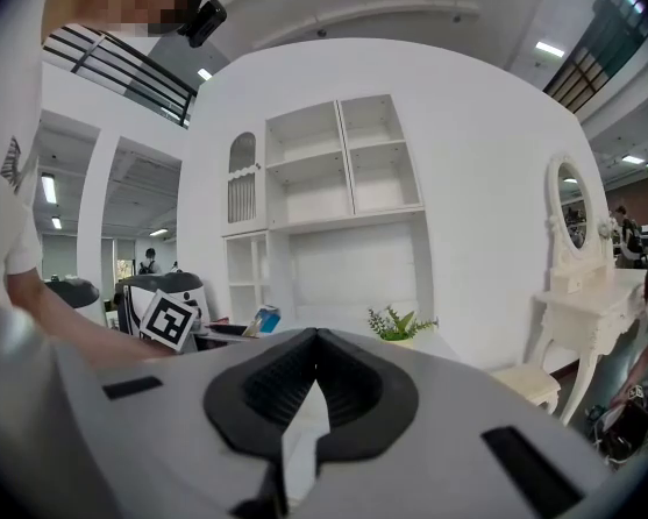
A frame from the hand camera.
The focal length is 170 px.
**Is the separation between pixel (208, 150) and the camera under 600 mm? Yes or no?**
no

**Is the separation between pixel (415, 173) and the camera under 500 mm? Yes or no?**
no

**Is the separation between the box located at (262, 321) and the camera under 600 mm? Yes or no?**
yes

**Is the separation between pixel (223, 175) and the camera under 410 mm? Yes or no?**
no

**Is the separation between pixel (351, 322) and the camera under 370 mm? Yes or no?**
no

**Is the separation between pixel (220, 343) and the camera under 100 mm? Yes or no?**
no

